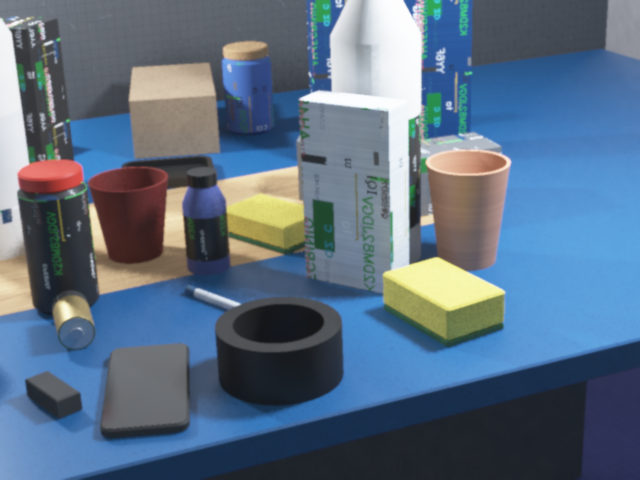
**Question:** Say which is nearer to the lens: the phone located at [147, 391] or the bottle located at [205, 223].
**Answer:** the phone

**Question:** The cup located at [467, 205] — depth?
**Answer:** about 111.5 cm

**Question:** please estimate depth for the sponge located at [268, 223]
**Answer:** about 121.0 cm

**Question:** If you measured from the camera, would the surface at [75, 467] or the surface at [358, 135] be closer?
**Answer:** the surface at [75, 467]

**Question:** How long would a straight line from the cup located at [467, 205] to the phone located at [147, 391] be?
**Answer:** about 37.7 cm

